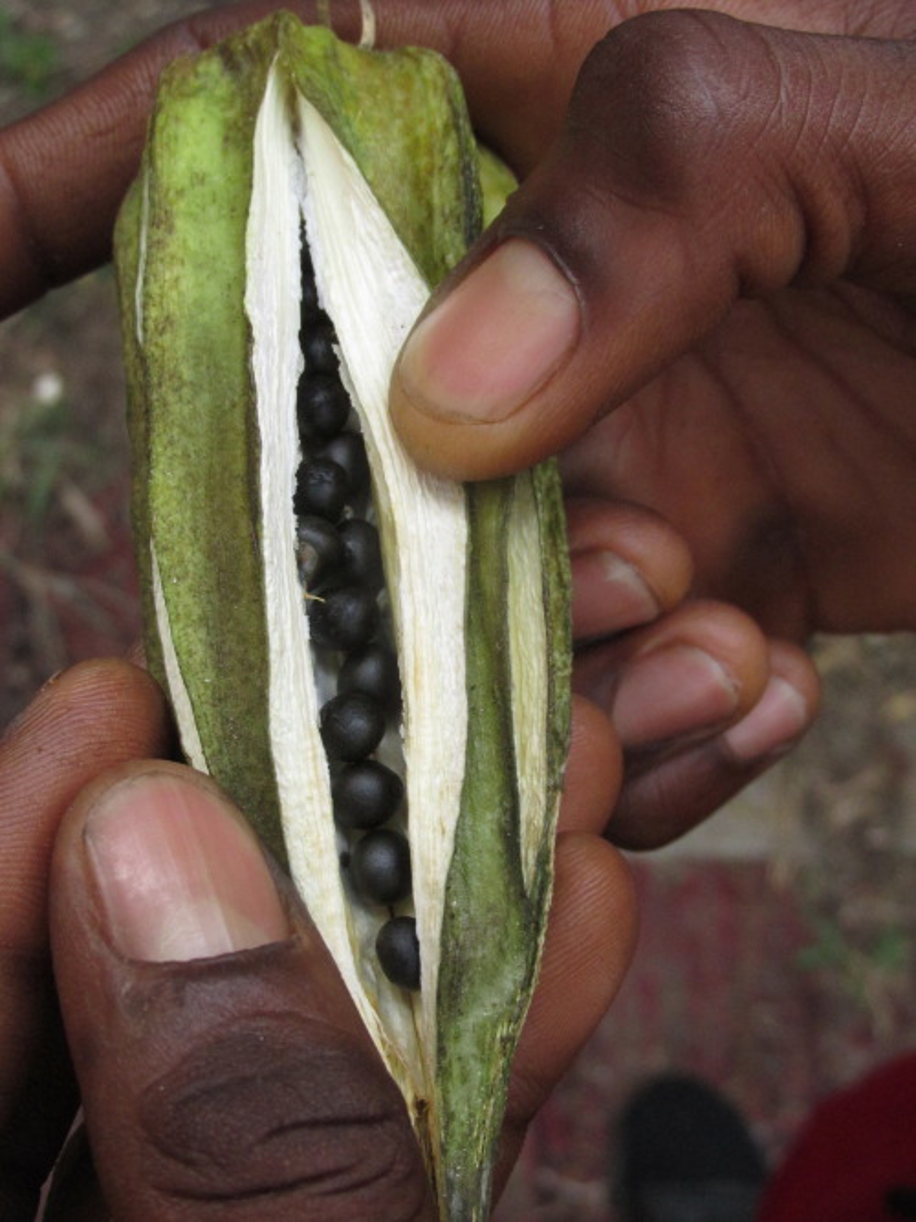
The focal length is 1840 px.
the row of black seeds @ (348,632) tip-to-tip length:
7 centimetres
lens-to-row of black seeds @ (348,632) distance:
16 centimetres
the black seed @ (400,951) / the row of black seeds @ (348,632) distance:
3 centimetres
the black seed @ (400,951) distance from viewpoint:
15 centimetres
